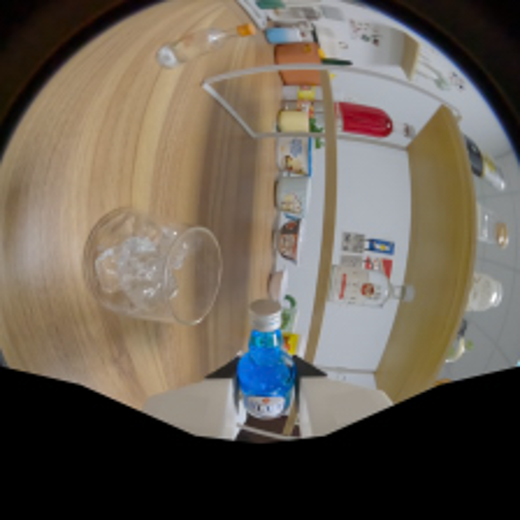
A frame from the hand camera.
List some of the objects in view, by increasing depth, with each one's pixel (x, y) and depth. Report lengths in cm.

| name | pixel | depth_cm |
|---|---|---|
| clear glass cup | [135, 265] | 9.6 |
| clear glass bottle | [358, 286] | 17.3 |
| yellow cup | [289, 121] | 50.8 |
| ceramic mug | [293, 152] | 50.8 |
| ceramic mug | [293, 193] | 53.8 |
| ceramic mug | [289, 237] | 55.8 |
| ceramic mug | [277, 282] | 61.1 |

